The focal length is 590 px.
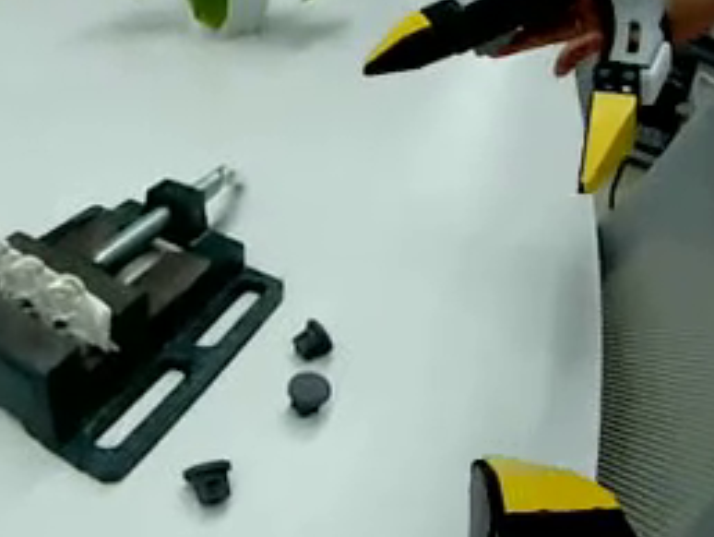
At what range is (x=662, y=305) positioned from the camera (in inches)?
13.90

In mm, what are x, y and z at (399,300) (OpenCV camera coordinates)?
(25, 18, 335)

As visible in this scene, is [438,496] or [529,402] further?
[529,402]

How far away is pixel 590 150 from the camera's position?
253mm

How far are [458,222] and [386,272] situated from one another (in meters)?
0.10

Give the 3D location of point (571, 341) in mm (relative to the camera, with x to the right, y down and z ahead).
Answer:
(131, 45, 335)

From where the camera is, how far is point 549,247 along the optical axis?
0.43 metres

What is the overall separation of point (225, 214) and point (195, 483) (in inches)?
8.32

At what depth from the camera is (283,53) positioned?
0.74 metres

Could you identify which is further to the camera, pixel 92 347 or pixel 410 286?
pixel 410 286

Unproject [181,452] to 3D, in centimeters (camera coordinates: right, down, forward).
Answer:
(-6.6, 7.4, 21.7)

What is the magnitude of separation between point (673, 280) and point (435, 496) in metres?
0.24

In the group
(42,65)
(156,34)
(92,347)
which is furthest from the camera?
(156,34)

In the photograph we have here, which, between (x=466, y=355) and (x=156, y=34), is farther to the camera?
(x=156, y=34)

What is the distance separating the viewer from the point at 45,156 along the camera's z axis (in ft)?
1.28

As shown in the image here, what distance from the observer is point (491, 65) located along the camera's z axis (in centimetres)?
93.2

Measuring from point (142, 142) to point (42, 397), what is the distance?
302mm

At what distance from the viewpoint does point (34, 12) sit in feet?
2.56

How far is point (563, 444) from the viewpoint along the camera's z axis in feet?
0.88

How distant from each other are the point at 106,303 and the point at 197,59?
20.69 inches

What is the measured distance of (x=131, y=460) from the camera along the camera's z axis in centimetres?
20.2

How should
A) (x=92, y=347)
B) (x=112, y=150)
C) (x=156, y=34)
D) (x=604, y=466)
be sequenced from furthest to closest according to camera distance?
(x=156, y=34) > (x=112, y=150) > (x=604, y=466) > (x=92, y=347)

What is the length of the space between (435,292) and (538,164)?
28.6cm
